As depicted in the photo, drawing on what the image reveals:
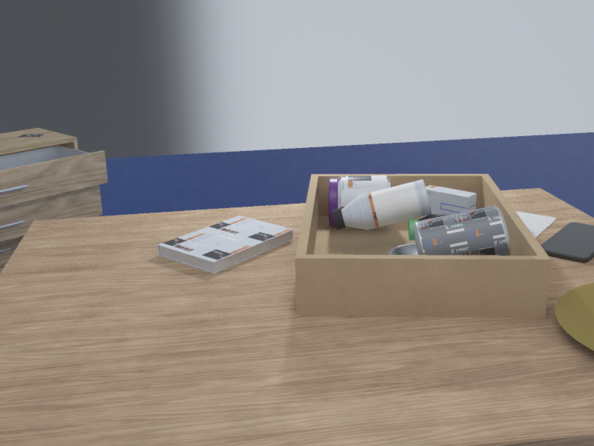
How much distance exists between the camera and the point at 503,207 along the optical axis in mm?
1035

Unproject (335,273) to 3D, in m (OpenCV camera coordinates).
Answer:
(0.047, 0.060, 0.861)

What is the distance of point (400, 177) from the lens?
1215 millimetres

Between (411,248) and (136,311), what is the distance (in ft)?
1.301

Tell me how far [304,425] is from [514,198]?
0.818 m

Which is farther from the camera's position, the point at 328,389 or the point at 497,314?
the point at 497,314

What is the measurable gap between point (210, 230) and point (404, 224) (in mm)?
321

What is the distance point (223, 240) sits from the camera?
109.9cm

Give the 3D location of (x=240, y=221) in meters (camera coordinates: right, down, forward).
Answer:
(-0.093, -0.002, 1.184)

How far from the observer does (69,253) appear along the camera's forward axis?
3.643 ft

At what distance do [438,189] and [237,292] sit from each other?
0.369 metres

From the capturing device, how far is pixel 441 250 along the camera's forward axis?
88.6 cm

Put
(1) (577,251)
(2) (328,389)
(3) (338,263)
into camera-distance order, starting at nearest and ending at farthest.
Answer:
(2) (328,389) < (3) (338,263) < (1) (577,251)

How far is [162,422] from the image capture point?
2.204 feet

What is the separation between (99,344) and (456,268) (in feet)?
1.395

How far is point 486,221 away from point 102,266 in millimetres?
552

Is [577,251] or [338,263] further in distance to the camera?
[577,251]

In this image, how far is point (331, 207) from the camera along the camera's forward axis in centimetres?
113.5

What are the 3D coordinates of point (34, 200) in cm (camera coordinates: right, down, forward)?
(-91.4, -7.9, 249.3)

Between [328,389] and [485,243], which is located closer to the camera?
[328,389]

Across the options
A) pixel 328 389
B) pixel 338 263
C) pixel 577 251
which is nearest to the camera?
pixel 328 389

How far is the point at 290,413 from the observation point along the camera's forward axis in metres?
0.681

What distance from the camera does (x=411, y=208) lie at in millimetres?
1013
